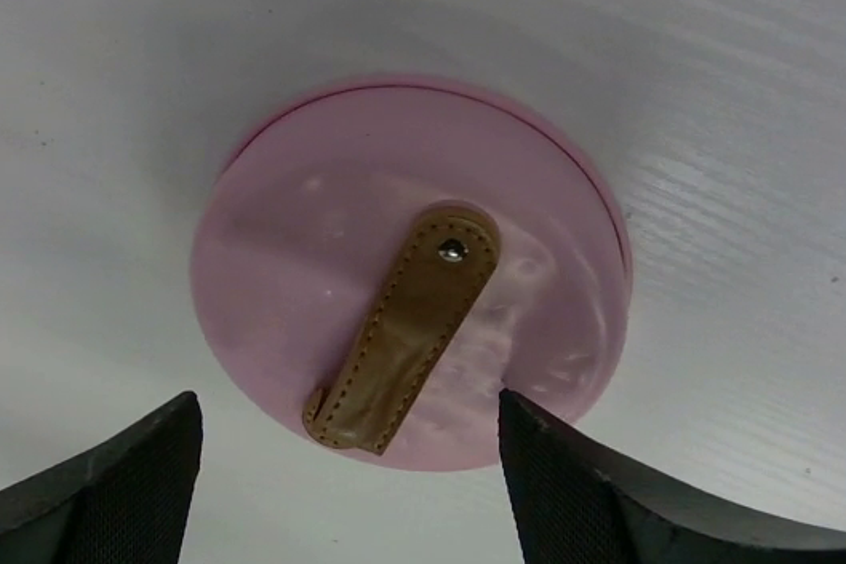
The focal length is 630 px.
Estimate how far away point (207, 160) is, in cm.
15.4
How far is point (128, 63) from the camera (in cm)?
14.3
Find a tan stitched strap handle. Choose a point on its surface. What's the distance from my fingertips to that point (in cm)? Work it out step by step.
Where the fingertips would meet: at (347, 403), depth ≈ 14.9 cm
Tan stitched strap handle: at (445, 262), depth ≈ 12.7 cm
Forward = object depth - fingertip depth = 12.7 - 14.9 = -2.2 cm
Right of the fingertips ≈ 2.0 cm
Down from the fingertips ≈ -3.2 cm
Straight-line distance = √(forward² + right² + down²) = √((-2.2)² + 2.0² + (-3.2)²) = 4.4 cm
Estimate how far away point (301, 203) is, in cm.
13.0
